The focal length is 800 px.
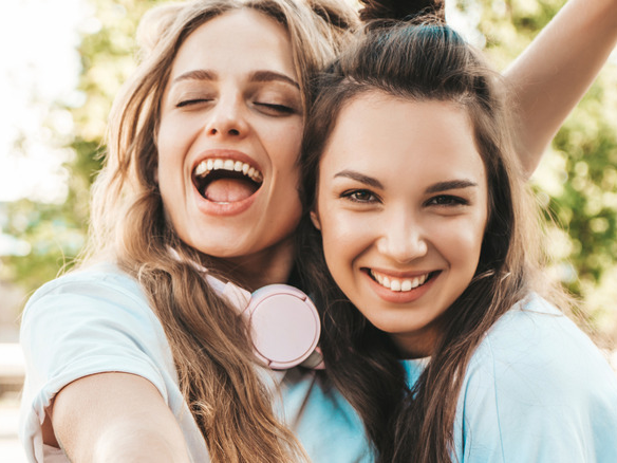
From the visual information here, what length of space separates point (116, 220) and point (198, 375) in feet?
2.60

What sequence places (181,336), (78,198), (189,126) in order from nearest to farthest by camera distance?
1. (181,336)
2. (189,126)
3. (78,198)

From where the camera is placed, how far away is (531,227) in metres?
2.46

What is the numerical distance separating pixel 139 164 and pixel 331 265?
78cm

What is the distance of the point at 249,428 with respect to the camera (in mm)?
1919

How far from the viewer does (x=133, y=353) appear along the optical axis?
5.45ft

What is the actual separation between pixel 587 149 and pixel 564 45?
907 cm

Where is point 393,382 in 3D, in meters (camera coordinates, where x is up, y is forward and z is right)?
(-0.44, 2.34, 0.25)

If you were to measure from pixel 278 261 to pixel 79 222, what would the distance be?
8578 millimetres

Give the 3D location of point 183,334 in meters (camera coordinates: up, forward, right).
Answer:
(-0.26, 2.01, -0.32)

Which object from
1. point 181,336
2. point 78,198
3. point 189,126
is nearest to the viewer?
point 181,336

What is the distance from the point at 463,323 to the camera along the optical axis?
7.10 feet

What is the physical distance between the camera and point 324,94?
7.85 ft

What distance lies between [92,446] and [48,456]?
12.5 inches

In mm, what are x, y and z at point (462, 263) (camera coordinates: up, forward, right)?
(-87, 2154, 414)

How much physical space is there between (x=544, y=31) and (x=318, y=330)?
1.33 metres

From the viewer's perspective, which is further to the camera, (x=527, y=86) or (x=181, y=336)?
(x=527, y=86)

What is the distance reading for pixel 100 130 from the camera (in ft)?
30.8

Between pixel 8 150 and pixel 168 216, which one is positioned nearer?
pixel 168 216

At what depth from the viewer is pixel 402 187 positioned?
2087 millimetres

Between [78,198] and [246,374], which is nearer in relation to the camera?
[246,374]

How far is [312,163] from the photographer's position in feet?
7.84

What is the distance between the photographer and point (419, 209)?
2.12m
